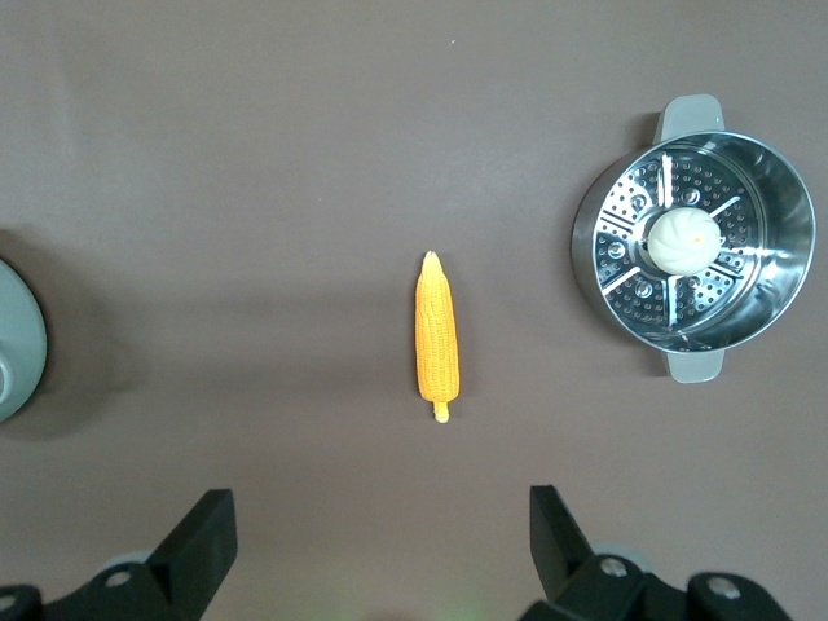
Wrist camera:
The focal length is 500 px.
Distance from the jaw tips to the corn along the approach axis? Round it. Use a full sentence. The remaining forward travel before the fingers are even with the corn is 0.42 metres.
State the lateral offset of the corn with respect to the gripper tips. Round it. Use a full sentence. The horizontal offset in the image from the tool tip to the corn is 0.04 metres right.
